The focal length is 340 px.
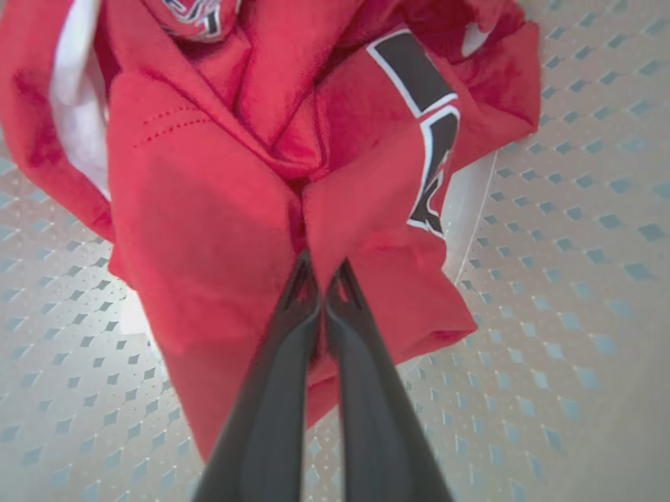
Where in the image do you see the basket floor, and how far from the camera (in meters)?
(597,244), 0.131 meters

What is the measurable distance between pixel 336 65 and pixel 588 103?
10.4cm

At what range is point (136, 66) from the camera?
0.304 ft

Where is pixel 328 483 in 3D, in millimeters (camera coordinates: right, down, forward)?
(-3, 109, 161)

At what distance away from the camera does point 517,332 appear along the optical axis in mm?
161

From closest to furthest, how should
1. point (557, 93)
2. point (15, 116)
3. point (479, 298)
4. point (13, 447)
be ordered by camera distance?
point (15, 116)
point (13, 447)
point (557, 93)
point (479, 298)

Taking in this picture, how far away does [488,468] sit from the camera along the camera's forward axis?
5.91 inches

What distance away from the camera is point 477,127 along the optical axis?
15.9 centimetres

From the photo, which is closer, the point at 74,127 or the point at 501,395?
the point at 74,127

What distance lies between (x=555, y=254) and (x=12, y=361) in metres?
0.221

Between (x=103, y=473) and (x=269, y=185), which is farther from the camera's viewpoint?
(x=103, y=473)

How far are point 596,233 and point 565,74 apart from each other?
73 millimetres

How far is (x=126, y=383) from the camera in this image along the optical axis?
0.530ft

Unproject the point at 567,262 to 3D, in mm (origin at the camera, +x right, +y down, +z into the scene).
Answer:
(94, 5, 143)

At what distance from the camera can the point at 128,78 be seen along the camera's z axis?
3.62 inches

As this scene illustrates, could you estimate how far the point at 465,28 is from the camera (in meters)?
0.148

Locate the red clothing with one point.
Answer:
(213, 210)

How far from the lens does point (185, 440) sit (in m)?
0.159

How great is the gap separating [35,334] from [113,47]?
0.114 m
